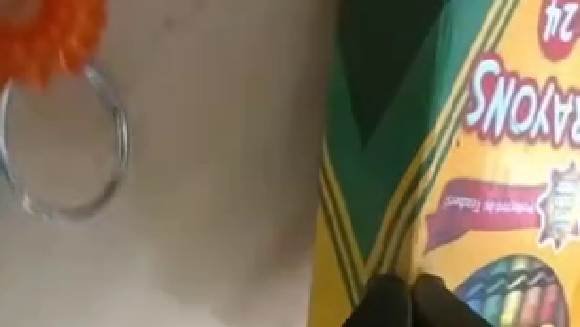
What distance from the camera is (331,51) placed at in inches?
4.99

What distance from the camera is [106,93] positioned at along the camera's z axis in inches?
4.01

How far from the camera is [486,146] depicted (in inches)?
4.22

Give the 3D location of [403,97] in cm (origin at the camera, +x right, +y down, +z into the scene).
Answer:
(1.9, -1.1, 10.1)

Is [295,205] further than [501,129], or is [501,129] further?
[295,205]

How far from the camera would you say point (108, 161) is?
0.107 meters

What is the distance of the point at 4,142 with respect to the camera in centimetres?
9.5

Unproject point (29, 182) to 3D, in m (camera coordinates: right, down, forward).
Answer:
(-0.040, 0.003, 0.100)

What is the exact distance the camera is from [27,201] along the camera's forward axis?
0.101 m

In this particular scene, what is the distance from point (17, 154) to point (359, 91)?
0.056 meters

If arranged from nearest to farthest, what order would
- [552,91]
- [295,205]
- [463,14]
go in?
[463,14]
[552,91]
[295,205]

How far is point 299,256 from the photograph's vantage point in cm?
14.5

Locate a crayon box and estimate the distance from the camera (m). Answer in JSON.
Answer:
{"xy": [465, 152], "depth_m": 0.104}

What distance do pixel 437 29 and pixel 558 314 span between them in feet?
0.259

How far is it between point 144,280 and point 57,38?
5.1 centimetres

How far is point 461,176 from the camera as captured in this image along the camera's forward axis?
0.104m

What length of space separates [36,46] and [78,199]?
0.028 m
